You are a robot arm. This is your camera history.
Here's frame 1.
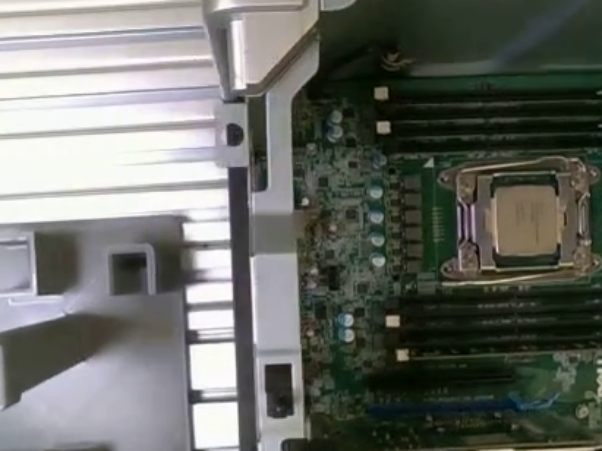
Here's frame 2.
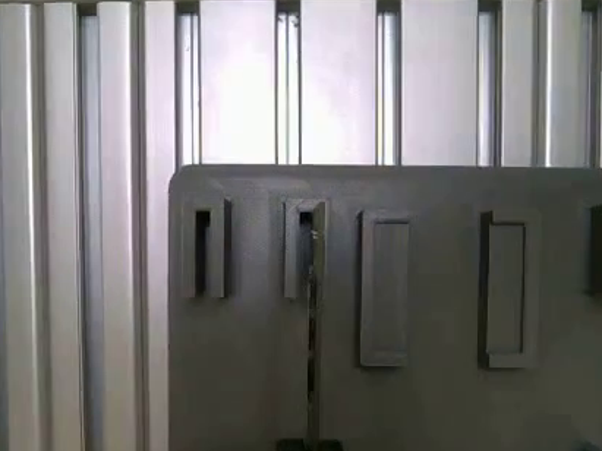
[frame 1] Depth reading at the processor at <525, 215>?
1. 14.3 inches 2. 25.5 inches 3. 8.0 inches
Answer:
1
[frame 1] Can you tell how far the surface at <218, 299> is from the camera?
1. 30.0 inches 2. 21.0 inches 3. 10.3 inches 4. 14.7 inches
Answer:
4
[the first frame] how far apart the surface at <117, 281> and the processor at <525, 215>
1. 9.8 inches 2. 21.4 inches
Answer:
1
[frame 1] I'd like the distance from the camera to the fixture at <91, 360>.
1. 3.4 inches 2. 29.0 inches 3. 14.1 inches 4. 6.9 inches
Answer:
3
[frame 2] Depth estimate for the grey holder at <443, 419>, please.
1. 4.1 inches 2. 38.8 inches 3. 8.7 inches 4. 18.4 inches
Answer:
3
